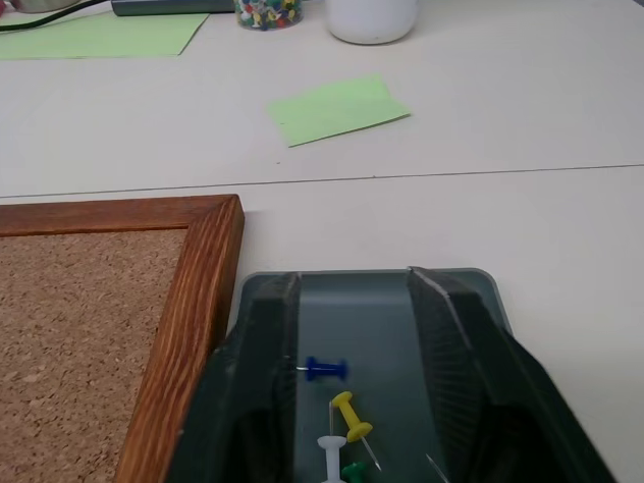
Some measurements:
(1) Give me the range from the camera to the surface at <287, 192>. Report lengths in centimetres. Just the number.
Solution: 20.4
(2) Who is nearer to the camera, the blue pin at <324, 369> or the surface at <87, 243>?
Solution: blue pin at <324, 369>
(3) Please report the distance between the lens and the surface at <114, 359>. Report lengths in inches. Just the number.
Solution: 5.2
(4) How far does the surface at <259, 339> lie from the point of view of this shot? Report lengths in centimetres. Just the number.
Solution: 6.6
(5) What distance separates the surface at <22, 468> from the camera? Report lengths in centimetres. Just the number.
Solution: 11.0
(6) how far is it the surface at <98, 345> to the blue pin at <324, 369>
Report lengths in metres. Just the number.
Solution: 0.077
